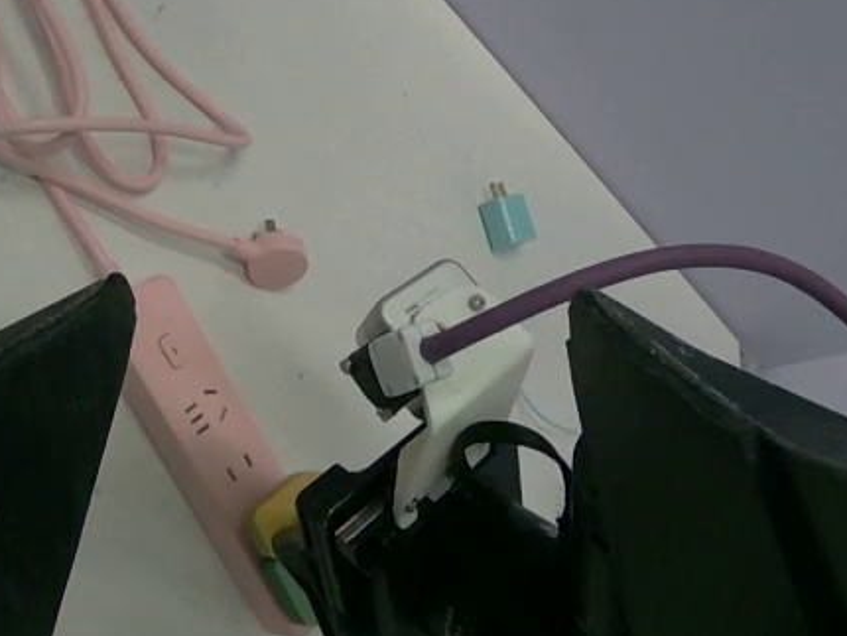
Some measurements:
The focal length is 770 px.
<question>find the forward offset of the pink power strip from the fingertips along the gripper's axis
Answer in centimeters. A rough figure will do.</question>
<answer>Estimated 9 cm.</answer>
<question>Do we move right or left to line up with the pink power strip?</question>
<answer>Left, I think.</answer>
